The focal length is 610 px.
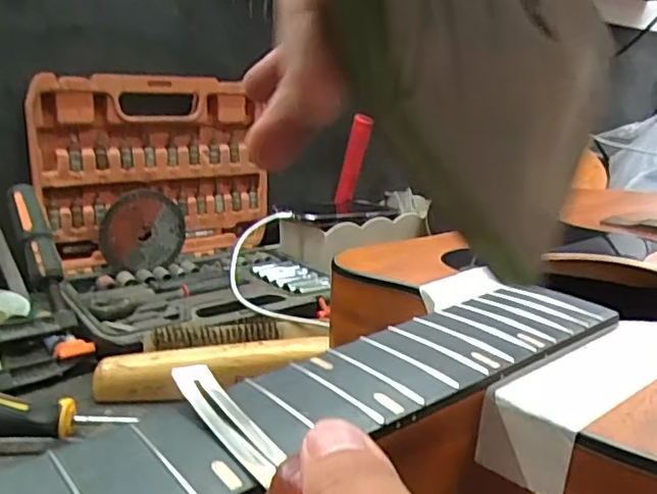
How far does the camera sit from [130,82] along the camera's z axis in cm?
59.8

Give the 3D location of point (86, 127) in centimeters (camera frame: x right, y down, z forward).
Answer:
(-23.5, -11.6, 59.1)

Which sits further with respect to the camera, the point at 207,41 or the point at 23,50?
the point at 207,41

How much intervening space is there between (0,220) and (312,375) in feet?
1.471

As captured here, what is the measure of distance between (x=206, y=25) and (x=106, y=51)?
4.51 inches

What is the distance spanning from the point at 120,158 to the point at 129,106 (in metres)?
0.053

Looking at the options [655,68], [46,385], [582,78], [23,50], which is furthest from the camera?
[655,68]

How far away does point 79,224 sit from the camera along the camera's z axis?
0.607 m

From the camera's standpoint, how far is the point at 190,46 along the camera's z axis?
0.658 metres

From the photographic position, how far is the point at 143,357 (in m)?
0.435

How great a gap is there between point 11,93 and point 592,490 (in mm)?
576

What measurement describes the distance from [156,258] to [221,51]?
0.803 ft

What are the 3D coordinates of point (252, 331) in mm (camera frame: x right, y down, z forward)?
(-61, 67, 489)

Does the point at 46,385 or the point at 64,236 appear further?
the point at 64,236

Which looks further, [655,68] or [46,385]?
[655,68]

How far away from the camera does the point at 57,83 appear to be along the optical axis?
56.4 centimetres

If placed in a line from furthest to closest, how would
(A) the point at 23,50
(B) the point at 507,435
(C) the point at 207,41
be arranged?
(C) the point at 207,41 → (A) the point at 23,50 → (B) the point at 507,435

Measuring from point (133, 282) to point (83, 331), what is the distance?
138 millimetres

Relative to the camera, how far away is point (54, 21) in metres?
0.578

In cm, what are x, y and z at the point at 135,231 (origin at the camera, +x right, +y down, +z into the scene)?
(-19.6, -1.6, 61.7)

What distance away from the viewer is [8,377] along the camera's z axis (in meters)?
0.430

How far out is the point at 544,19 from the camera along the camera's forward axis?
17.4 cm

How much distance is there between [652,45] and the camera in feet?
3.710
